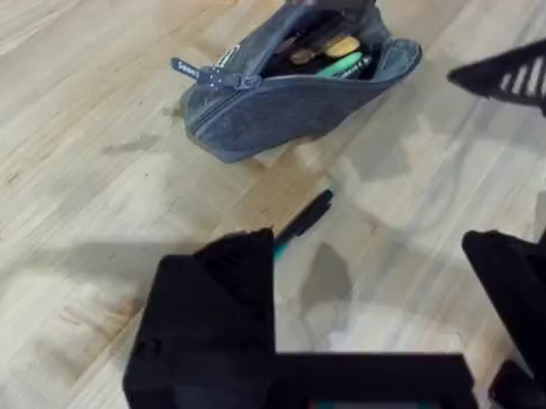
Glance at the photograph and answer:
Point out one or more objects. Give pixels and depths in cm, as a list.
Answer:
- bag [290, 91]: 33.1 cm

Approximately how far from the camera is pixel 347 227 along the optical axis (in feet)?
1.348

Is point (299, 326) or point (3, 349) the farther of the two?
point (299, 326)

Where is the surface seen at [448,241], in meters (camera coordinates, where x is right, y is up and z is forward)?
(0.188, -0.040, 0.442)

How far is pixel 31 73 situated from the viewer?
0.354 metres

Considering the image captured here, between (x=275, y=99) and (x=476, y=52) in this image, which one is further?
(x=476, y=52)

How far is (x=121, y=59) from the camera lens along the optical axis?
37.9 centimetres

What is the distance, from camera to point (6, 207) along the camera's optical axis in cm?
32.7

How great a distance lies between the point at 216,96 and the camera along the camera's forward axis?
32.1cm

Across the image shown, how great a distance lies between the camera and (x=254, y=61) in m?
0.314

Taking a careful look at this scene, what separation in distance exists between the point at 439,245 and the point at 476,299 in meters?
0.069

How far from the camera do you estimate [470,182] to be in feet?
1.532

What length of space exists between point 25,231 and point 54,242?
2.3cm

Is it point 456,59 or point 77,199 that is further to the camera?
point 456,59

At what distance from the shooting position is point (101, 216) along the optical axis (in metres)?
0.347

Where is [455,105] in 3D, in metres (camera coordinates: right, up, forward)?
(0.213, 0.116, 0.484)

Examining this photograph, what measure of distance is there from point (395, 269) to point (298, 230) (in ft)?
0.367

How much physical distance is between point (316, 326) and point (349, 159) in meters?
0.170
